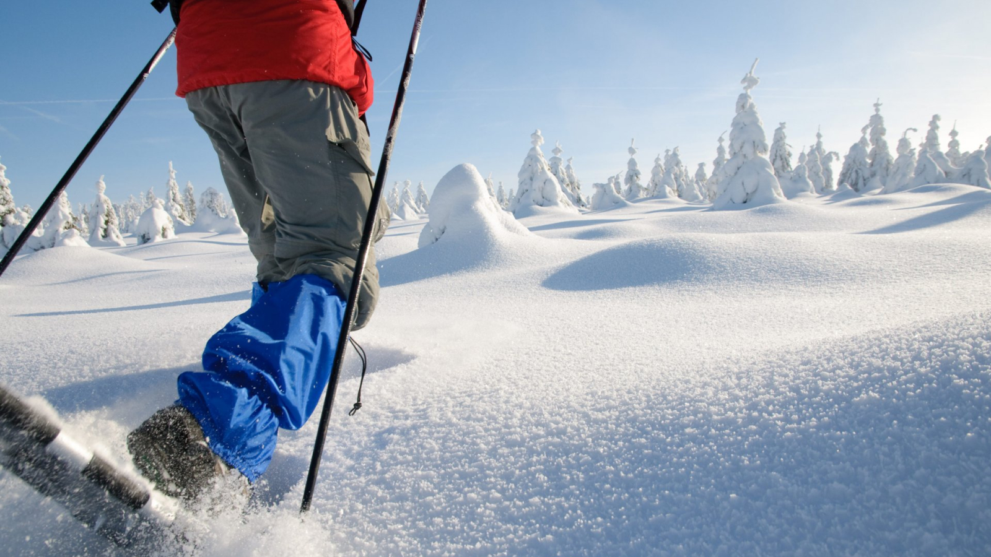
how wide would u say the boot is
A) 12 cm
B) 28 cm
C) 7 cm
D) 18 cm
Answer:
A)
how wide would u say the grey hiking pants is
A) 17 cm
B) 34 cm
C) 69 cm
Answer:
B)
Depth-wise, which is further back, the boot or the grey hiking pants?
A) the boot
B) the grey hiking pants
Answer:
B)
